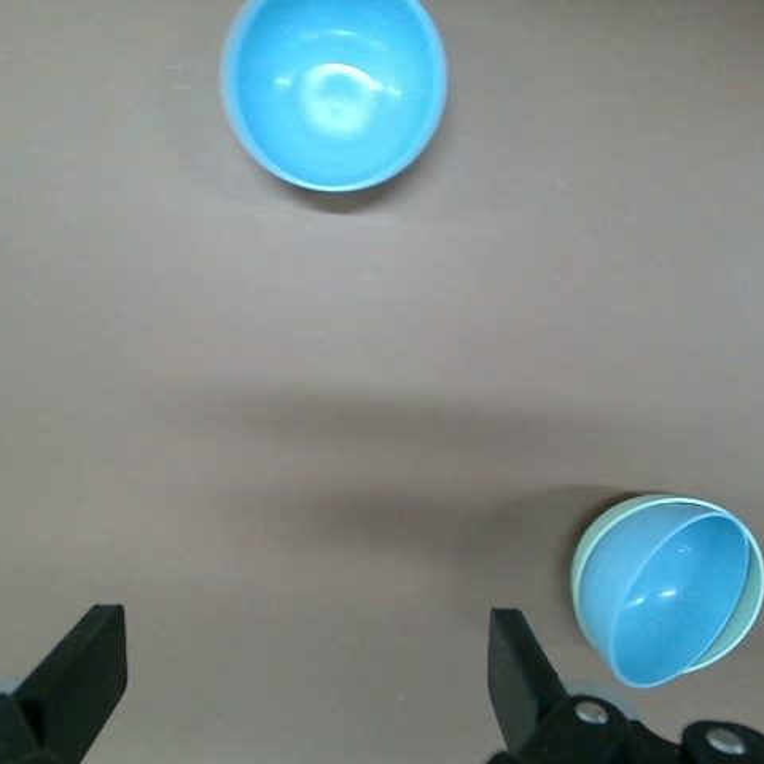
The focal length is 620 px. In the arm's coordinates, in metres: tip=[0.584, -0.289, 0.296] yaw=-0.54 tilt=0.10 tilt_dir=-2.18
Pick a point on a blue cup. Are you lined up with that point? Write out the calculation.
Blue cup: at (667, 580)
Going straight down, the gripper lands at: (337, 396)
Error right in the picture ~ 0.247 m
Error up in the picture ~ -0.139 m
Picture right, in the arm's axes = (cos(yaw), sin(yaw)) = (cos(-0.54), sin(-0.54)) = (0.858, -0.514)
Picture up, in the arm's axes = (-sin(yaw), cos(yaw)) = (0.514, 0.858)
Move = error right * picture right + error up * picture up = 0.247 * (0.858, -0.514) + (-0.139) * (0.514, 0.858) = (0.140, -0.246) m
New position = tip + move = (0.584, -0.289) + (0.140, -0.246) = (0.724, -0.535) m
Distance to move = sqrt(0.140**2 + (-0.246)**2) = 0.283 m
Lined up (within 0.02 m)? 0.283 >= 0.02, so no
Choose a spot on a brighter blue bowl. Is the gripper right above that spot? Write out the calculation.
Brighter blue bowl: at (331, 83)
Going straight down, the gripper lands at: (337, 396)
Error right in the picture ~ 0.000 m
Error up in the picture ~ 0.220 m
Picture right, in the arm's axes = (cos(yaw), sin(yaw)) = (cos(-0.54), sin(-0.54)) = (0.858, -0.514)
Picture up, in the arm's axes = (-sin(yaw), cos(yaw)) = (0.514, 0.858)
Move = error right * picture right + error up * picture up = 0.000 * (0.858, -0.514) + 0.220 * (0.514, 0.858) = (0.113, 0.189) m
New position = tip + move = (0.584, -0.289) + (0.113, 0.189) = (0.697, -0.100) m
Distance to move = sqrt(0.113**2 + 0.189**2) = 0.220 m
Lined up (within 0.02 m)? 0.220 >= 0.02, so no
